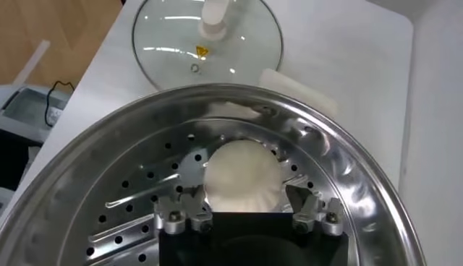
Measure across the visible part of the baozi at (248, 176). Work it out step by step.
Real size ≈ 7.3 cm
Edges: (204, 176), (283, 176)
Size in pixels = 283 - 204 = 79 px
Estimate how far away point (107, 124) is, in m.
0.171
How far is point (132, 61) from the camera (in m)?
0.427
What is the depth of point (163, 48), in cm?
43.8
